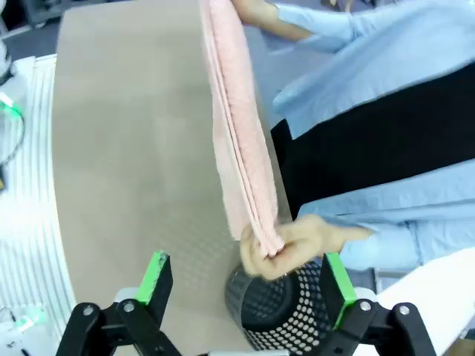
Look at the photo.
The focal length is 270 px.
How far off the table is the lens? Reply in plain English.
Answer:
The lens's height over the table is 648 mm.
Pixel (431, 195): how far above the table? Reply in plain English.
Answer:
Relative to the table, the height of pixel (431, 195) is 383 mm.
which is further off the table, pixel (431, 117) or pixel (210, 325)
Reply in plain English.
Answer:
Of pixel (431, 117) and pixel (210, 325), pixel (431, 117) is higher.
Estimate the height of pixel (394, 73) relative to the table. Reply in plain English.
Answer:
Relative to the table, the height of pixel (394, 73) is 389 mm.
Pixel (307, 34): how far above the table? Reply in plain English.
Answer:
Pixel (307, 34) is 310 mm above the table.
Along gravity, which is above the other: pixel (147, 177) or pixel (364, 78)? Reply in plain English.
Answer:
Of pixel (147, 177) and pixel (364, 78), pixel (364, 78) is higher.
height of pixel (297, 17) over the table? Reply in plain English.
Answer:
Measured up from the table, pixel (297, 17) is at 335 mm.
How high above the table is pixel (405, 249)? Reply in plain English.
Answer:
Measured up from the table, pixel (405, 249) is at 305 mm.
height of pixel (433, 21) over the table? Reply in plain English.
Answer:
Relative to the table, the height of pixel (433, 21) is 509 mm.
